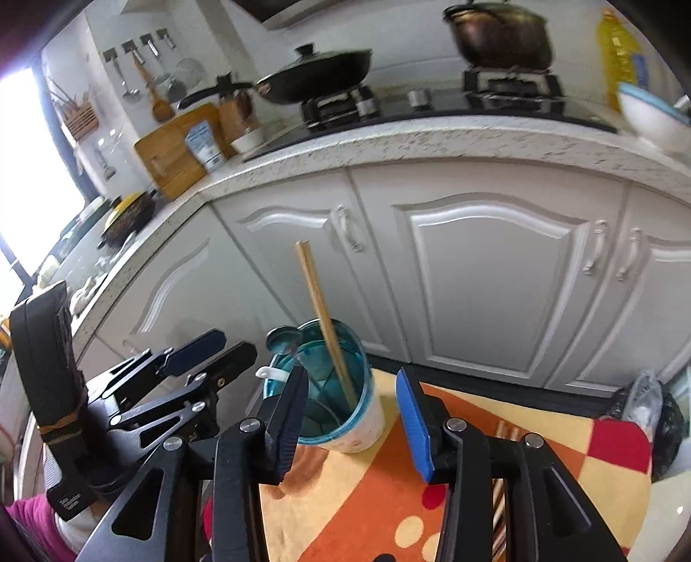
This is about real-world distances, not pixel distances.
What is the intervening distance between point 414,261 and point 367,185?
6.85 inches

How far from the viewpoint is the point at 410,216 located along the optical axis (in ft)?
1.375

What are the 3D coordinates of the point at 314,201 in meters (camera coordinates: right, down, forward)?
(-0.065, -0.202, 0.481)

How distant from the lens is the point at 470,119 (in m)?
0.262

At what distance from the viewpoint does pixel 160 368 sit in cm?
15.4

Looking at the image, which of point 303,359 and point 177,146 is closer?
point 303,359

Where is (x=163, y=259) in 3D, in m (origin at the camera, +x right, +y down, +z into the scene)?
(-0.462, -0.120, 0.543)

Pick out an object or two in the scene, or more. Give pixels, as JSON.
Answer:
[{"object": "bright window", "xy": [30, 173]}]

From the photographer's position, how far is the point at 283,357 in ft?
0.943

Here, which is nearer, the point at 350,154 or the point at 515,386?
the point at 350,154

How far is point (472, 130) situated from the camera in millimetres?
239

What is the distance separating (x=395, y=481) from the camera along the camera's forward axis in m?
0.265

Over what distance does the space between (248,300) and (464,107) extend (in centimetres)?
77.3

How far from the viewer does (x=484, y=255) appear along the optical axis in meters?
0.405

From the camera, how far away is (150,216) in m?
0.713

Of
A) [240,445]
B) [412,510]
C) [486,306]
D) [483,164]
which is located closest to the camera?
[240,445]

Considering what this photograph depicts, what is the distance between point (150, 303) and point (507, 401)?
102.1cm

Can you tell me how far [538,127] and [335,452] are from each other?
0.487 meters
